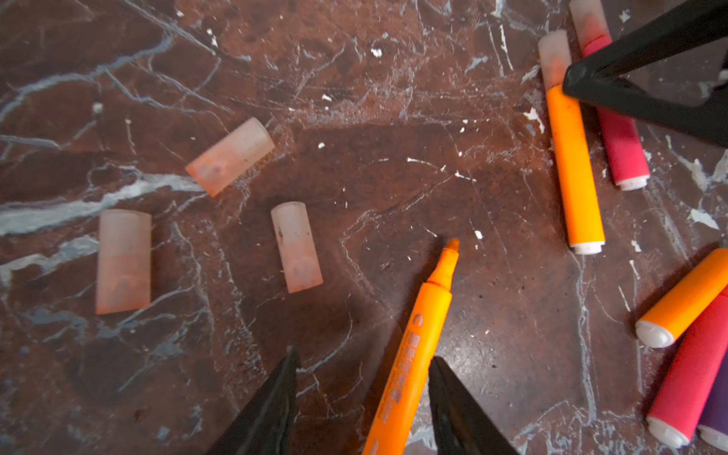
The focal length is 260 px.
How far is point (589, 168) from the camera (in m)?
0.153
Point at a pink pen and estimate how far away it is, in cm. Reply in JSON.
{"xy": [628, 163], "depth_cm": 16.5}
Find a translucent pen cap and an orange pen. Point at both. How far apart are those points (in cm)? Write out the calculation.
Translucent pen cap: pixel (554, 54), depth: about 16.6 cm
Orange pen: pixel (398, 403), depth: about 10.9 cm
Offset across the image: about 20.7 cm
Depth offset = 16.6 - 10.9 = 5.7 cm
Distance = sqrt(offset across the image^2 + depth offset^2) = sqrt(20.7^2 + 5.7^2) = 21.5 cm
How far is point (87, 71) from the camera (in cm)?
11.5
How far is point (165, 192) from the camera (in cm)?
11.4
